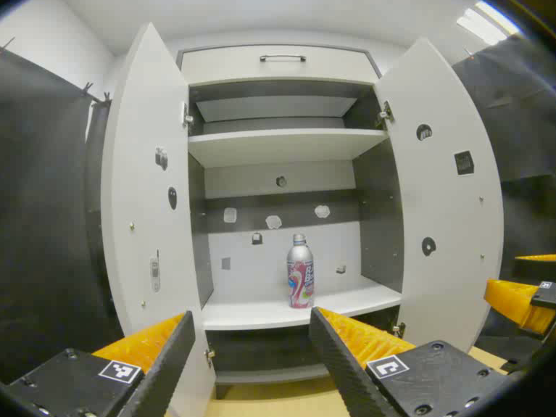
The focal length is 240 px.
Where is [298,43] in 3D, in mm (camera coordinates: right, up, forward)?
(70, 494, 468)

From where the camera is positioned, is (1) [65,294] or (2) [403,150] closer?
(2) [403,150]

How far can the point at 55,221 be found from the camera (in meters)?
0.587

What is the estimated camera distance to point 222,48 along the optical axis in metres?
0.446

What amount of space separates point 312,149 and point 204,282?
49.4cm

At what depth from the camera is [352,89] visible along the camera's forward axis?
510mm

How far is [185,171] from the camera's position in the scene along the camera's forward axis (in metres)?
0.412

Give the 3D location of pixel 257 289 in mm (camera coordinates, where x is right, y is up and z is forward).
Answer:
(-59, -289, 685)

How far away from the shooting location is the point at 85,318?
616 mm

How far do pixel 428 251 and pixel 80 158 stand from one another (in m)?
1.273

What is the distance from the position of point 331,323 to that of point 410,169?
0.426m

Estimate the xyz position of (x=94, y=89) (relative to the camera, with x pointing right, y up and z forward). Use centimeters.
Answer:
(-91.4, 71.1, 75.5)

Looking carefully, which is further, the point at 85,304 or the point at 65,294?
the point at 85,304

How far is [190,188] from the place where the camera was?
1.652 feet

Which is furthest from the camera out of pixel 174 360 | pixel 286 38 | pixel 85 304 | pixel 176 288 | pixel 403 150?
pixel 286 38

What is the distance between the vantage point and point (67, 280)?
1.943 feet

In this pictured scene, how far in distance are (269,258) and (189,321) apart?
0.566m

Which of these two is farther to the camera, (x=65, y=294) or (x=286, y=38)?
(x=286, y=38)

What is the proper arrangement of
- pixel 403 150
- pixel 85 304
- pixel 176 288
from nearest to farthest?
pixel 176 288 < pixel 403 150 < pixel 85 304

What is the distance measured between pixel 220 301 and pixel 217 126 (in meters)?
0.605

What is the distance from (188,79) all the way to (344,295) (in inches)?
28.43

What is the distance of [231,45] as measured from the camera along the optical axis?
45.0 centimetres

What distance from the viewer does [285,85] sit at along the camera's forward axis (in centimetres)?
48.7
